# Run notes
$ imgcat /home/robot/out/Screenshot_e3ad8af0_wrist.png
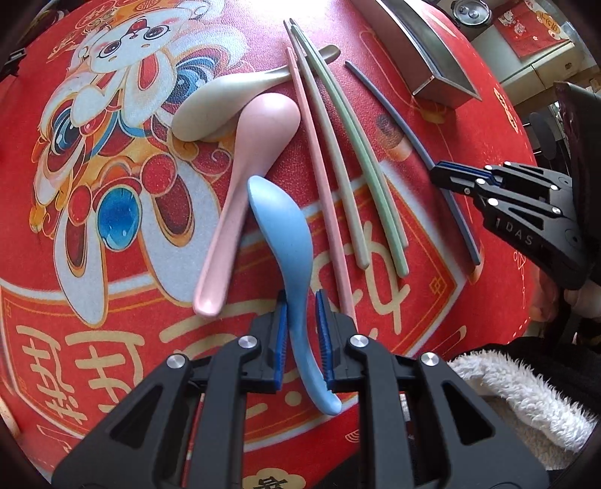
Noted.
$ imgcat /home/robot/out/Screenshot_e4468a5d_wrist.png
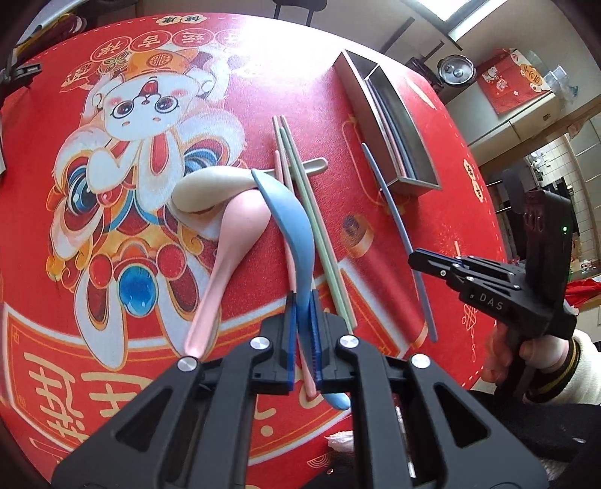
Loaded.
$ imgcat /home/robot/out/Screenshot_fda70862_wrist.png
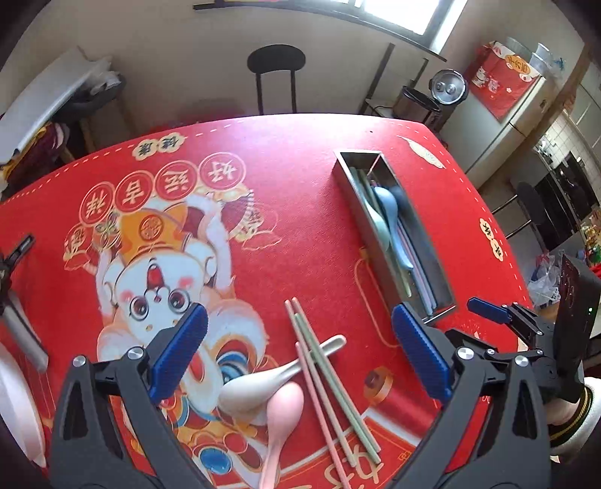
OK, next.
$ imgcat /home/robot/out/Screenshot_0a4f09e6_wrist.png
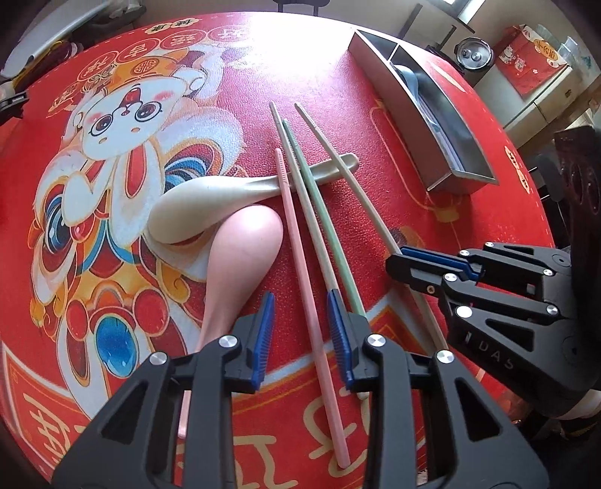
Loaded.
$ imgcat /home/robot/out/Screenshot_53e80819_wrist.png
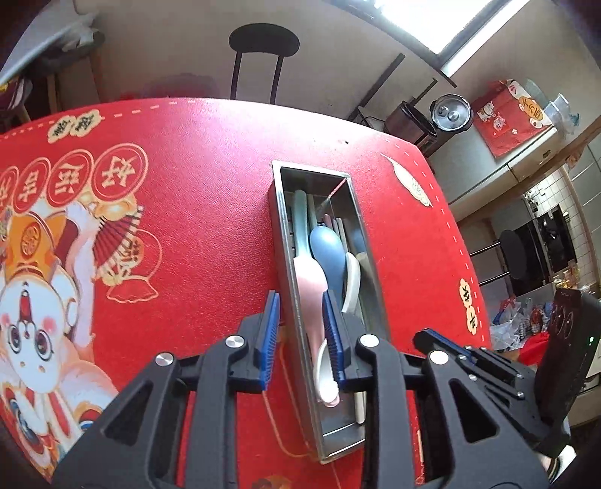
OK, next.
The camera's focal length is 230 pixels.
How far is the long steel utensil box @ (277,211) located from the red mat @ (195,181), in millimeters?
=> 102
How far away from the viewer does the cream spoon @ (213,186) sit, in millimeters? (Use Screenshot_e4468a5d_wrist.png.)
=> 176
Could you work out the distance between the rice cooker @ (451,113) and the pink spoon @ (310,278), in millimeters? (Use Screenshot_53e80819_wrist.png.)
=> 1435
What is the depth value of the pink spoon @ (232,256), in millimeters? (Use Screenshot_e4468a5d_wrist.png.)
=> 170
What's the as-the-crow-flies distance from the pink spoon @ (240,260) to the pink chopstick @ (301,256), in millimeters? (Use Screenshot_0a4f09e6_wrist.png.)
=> 36
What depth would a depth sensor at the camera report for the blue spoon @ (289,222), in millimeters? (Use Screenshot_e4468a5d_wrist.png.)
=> 100
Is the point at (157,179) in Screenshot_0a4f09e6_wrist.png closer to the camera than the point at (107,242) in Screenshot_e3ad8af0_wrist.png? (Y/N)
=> N.
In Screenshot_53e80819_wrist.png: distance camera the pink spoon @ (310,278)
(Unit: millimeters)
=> 212
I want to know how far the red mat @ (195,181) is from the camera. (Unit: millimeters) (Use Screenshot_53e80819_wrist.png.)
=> 226
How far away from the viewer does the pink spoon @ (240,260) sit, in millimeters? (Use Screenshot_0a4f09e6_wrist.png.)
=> 118
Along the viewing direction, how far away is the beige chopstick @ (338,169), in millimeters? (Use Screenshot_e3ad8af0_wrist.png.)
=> 140
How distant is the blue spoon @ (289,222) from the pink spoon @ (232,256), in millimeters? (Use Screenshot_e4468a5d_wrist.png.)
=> 86
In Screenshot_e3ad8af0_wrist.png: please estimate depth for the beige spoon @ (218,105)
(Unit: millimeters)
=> 116
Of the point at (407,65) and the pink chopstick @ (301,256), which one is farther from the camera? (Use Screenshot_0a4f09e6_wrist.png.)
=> point at (407,65)
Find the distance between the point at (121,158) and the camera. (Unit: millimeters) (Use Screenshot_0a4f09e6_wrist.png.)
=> 135
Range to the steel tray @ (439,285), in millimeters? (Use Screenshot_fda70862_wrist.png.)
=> 286
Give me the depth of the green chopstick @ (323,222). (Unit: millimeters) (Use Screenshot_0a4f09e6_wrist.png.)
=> 144
